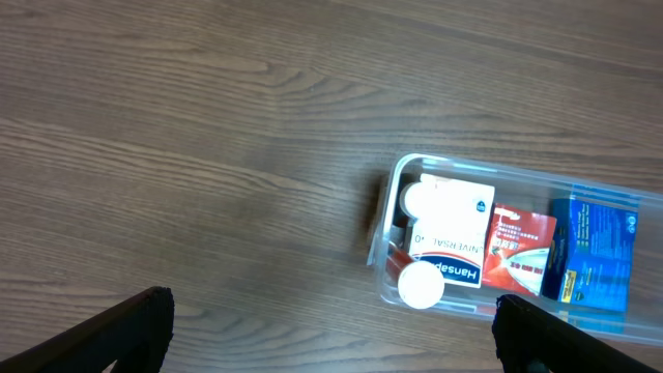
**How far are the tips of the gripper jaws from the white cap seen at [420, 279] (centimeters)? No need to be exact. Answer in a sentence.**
I'd put it at 16cm.

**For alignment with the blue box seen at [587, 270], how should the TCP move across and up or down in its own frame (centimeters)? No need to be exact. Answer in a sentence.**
Shift 27cm right and 16cm down.

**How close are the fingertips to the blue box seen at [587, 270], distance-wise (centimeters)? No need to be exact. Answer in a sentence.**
It measures 38cm.

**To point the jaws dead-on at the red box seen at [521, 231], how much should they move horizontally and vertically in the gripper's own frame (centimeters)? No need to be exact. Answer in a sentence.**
It's 20cm right and 13cm down in the gripper's frame.

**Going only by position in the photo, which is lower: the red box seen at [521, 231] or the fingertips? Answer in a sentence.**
In the photo, the fingertips appear lower than the red box seen at [521, 231].

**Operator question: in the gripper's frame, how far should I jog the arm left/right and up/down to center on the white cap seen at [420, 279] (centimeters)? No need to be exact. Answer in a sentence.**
You'd move 6cm right and 9cm down.

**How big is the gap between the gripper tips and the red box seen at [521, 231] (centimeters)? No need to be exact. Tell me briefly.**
About 33cm.

